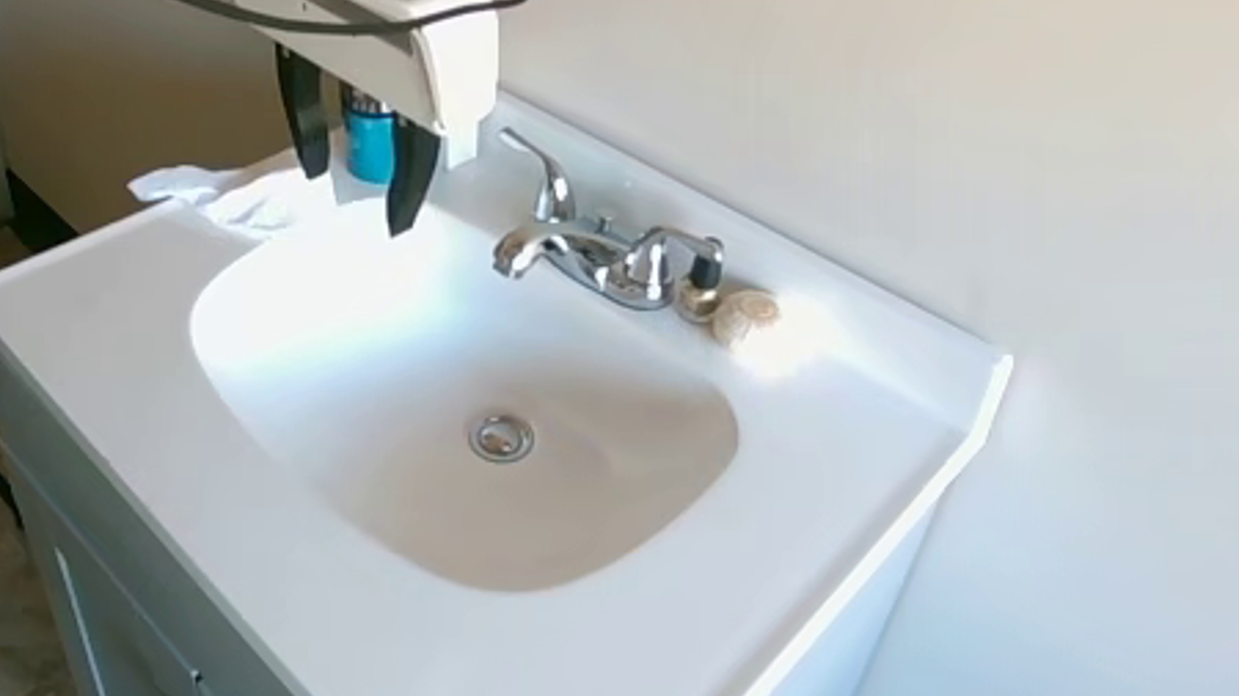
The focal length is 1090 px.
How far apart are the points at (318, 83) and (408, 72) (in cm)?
12.3
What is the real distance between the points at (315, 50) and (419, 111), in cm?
9.2
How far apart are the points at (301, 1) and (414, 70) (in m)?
0.10
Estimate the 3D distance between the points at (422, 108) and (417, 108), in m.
0.005
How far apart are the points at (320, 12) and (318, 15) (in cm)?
0.4
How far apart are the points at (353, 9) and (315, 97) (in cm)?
10.3
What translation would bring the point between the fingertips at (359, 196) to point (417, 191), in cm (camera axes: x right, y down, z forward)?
3.9, -0.3, -4.7
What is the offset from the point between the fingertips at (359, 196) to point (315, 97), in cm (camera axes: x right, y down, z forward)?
-2.7, -6.2, -0.9
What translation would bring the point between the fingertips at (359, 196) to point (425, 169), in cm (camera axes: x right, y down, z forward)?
4.4, -1.6, -5.5
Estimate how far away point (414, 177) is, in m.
0.63
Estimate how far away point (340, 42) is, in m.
0.61
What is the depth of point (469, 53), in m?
0.55
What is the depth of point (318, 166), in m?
0.71
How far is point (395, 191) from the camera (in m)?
0.64
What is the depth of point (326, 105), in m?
0.69
